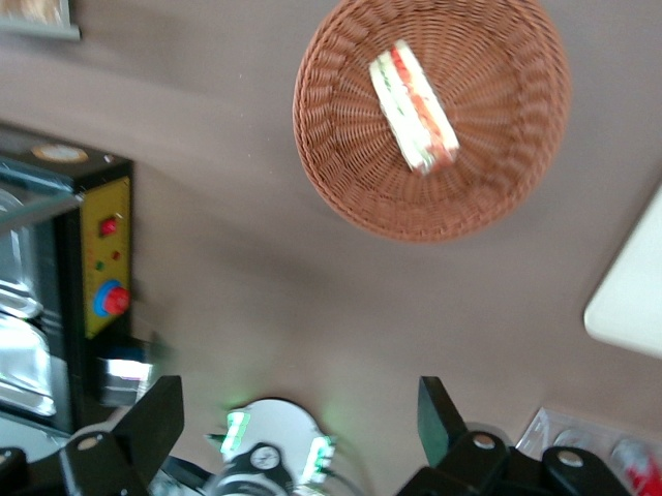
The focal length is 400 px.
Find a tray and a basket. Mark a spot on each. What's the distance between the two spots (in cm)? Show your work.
Tray: at (631, 301), depth: about 53.5 cm
Basket: at (341, 175), depth: about 51.0 cm
Difference in the image plane: about 42.3 cm
Depth difference = 53.5 - 51.0 = 2.5 cm
Distance = sqrt(difference in the image plane^2 + depth difference^2) = sqrt(42.3^2 + 2.5^2) = 42.4 cm
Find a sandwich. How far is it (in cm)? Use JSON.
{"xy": [414, 104], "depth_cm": 40.0}
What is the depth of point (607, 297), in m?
0.538
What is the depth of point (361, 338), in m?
0.640
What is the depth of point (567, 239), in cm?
51.9
